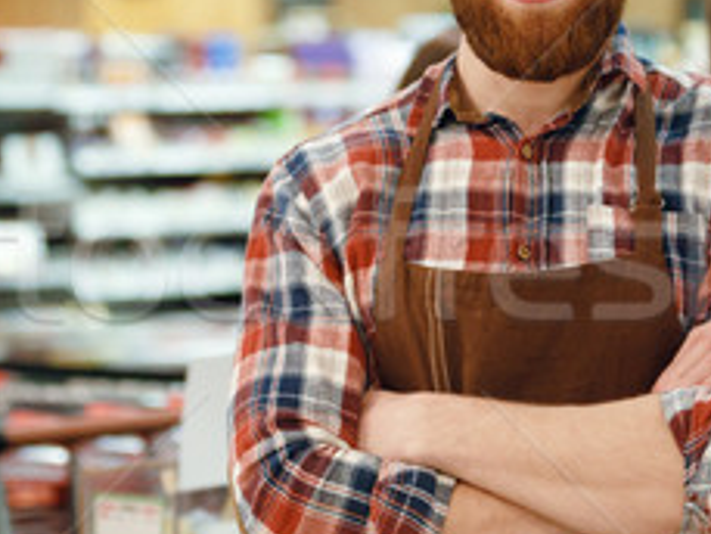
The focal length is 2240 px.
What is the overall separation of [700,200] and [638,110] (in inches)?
3.7

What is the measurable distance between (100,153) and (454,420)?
9.39 m

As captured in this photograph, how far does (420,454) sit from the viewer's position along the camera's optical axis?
71.5 inches

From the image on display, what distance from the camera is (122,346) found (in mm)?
9887

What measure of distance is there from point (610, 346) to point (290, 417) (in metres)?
0.27

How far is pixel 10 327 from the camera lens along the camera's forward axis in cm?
1035

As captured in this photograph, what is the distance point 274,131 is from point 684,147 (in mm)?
9962

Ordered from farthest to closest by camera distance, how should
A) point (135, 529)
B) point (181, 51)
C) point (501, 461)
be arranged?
point (181, 51) > point (135, 529) > point (501, 461)

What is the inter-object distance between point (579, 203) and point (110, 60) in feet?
31.4

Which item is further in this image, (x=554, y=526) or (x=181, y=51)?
(x=181, y=51)

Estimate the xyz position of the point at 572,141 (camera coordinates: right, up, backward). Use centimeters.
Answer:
(19, 11, -192)

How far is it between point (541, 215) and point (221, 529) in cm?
144

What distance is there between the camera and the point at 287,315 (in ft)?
6.23

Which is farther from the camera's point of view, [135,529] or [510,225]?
[135,529]

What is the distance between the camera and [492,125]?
6.30 feet

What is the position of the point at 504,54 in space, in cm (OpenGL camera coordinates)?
(12, 18, -186)

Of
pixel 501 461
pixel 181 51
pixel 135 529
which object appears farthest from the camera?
pixel 181 51

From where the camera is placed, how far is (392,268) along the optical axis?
6.17 feet

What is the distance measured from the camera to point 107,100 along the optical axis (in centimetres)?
1104

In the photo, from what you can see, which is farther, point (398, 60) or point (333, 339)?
point (398, 60)

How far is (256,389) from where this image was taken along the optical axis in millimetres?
1881

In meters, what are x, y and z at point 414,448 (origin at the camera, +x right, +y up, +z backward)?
(0.05, -0.15, -1.82)

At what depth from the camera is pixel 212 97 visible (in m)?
11.6
